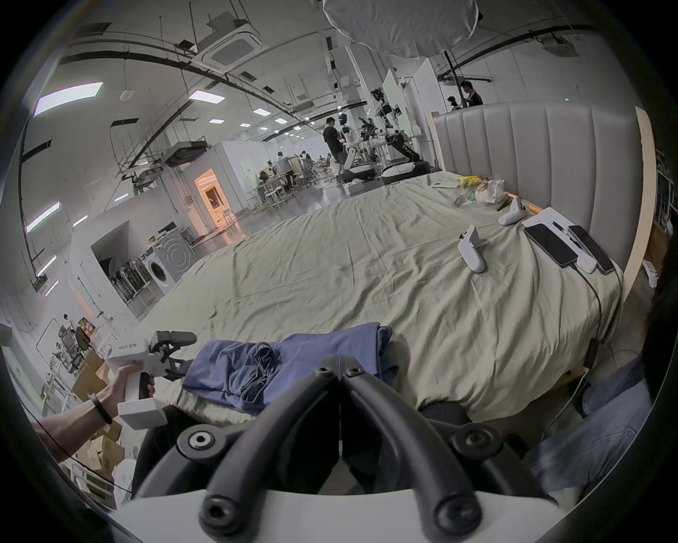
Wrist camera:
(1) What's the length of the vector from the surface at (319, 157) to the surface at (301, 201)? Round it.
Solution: Approx. 9 feet.
